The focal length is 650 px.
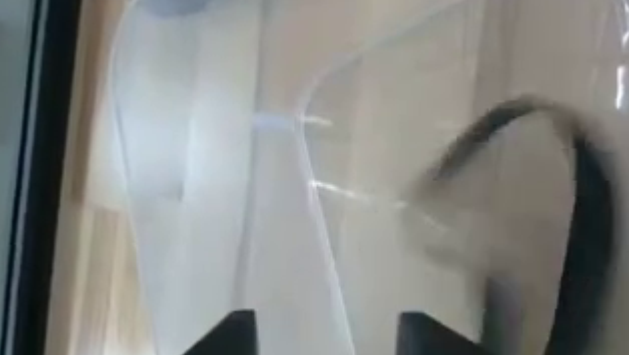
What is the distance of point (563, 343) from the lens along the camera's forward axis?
18.9 centimetres

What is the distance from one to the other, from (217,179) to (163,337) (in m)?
0.078

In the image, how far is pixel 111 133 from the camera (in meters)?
0.325

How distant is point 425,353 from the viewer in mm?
89

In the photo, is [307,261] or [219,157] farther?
[219,157]

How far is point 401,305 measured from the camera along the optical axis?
220mm

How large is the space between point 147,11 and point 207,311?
14.3 cm

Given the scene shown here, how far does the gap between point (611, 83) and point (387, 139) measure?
72 millimetres

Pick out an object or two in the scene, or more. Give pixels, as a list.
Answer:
- black rubber band (589, 245)

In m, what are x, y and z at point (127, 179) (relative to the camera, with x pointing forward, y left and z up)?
(0.315, 0.092, -0.001)

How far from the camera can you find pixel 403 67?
23.0 centimetres

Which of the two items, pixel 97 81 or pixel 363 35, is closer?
pixel 363 35

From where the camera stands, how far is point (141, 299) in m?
0.300

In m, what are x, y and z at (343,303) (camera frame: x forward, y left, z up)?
(0.234, -0.010, -0.046)

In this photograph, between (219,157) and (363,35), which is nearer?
(363,35)

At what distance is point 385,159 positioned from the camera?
0.230 m

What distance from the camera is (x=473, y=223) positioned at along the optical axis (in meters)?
0.209

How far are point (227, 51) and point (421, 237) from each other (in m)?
0.122
